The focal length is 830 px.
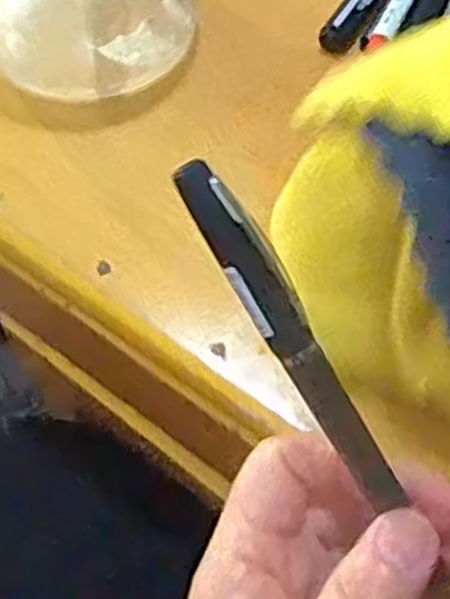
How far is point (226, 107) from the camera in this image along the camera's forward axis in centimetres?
39.6

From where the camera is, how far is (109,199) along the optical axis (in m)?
0.374

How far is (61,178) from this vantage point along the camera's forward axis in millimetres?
378

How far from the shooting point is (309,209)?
30.2 centimetres

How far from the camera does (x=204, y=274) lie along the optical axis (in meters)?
0.357

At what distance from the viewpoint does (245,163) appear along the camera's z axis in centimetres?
38.4

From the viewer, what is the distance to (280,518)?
0.263 meters

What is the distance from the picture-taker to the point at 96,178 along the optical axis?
1.243 ft

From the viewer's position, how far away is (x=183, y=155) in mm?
383
